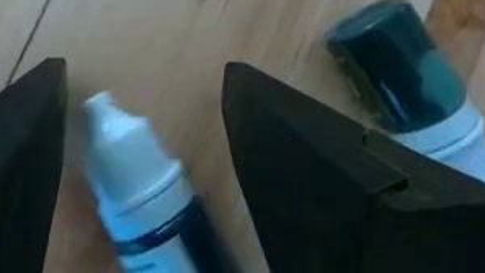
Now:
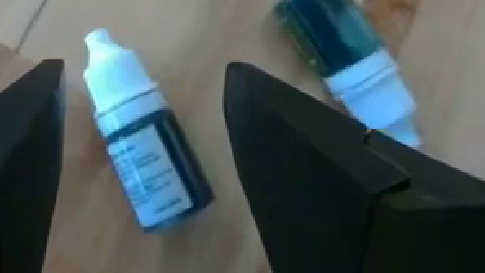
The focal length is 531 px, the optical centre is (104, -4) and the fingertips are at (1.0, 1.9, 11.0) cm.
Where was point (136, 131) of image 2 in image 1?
[157, 243]
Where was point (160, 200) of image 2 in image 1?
out of view
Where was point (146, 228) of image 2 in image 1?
out of view
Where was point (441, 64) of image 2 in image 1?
out of view
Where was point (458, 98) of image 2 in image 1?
out of view
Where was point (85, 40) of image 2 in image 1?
[86, 105]
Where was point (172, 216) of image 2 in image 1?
out of view
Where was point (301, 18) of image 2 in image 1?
[366, 62]
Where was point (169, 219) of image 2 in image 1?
out of view
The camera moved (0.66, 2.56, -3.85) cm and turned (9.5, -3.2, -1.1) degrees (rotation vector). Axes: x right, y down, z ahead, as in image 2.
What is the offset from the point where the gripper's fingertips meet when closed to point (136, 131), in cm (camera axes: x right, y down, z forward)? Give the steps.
Same point in image 1: (157, 243)
Lens distortion: small
Without the rotation = (157, 243) rotated by (-9.5, 3.2, 1.1) degrees = (188, 364)
Parallax in y = 364 − 131 = 233 px
Pixels from centre = 364 − (-4) = 368 px
Depth = (focal length × move down − pixels from centre × move ahead) / parallax = (531 × 2.56 − 368 × (-3.85)) / 233 = (1359.36 − (-1416.8)) / 233 = 2776.16 / 233 = 11.9 cm
Right of the camera = (x − centre x) × depth / focal length = (136 − 104) × 11.9 / 531 = 0.7 cm
Down from the camera = (y − centre y) × depth / focal length = (131 − (-4)) × 11.9 / 531 = 3.0 cm
Offset = (right, down, depth) − fingertips = (0.7, 3.0, 11.9) − (1.0, 1.9, 11.0) = (-0.3, 1.1, 0.9) cm
Between the fingers? maybe
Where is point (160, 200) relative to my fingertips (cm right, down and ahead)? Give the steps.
Same point in image 1: out of view, so can't triangulate
Estimated depth ≈ 11.8 cm
Right of the camera = (x − centre x) × depth / focal length = (160 − 104) × 11.8 / 531 = 1.2 cm
Down from the camera = (y − centre y) × depth / focal length = (200 − (-4)) × 11.8 / 531 = 4.5 cm
Offset = (right, down, depth) − fingertips = (1.2, 4.5, 11.8) − (1.0, 1.9, 11.0) = (0.2, 2.6, 0.8) cm
Between the fingers? no
